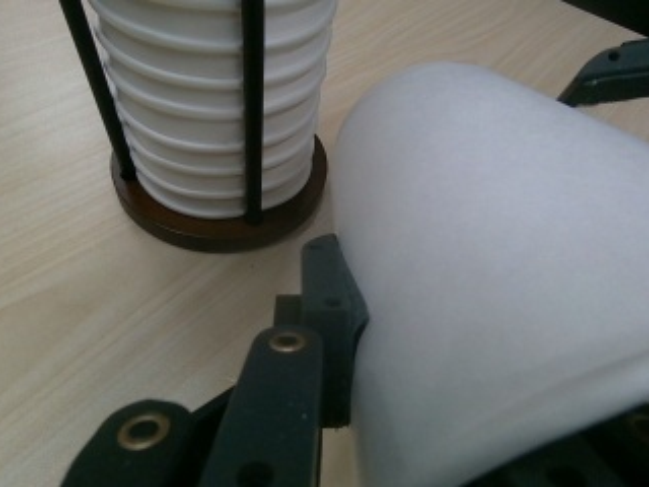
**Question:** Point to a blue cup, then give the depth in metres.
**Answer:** This photo doesn't show any blue cup.

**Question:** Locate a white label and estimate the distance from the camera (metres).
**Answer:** I can't see the white label here.

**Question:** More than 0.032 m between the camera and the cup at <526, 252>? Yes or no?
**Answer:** yes

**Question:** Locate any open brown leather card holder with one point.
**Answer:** I can't tell, because I don't see any open brown leather card holder.

